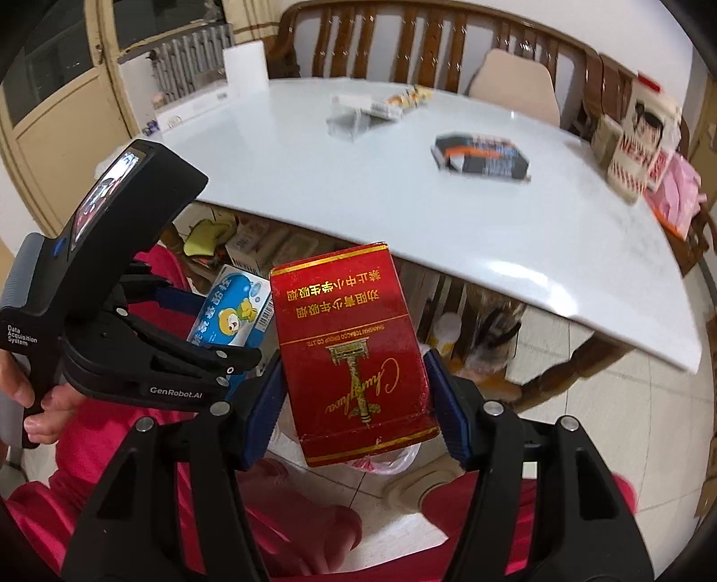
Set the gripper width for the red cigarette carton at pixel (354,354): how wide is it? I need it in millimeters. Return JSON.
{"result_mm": 53}
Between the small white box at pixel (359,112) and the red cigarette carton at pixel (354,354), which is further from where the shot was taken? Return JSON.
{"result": "small white box"}
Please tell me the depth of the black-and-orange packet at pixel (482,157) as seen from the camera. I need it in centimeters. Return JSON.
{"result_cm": 22}
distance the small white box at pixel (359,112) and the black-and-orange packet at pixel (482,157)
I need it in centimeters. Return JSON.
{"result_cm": 15}
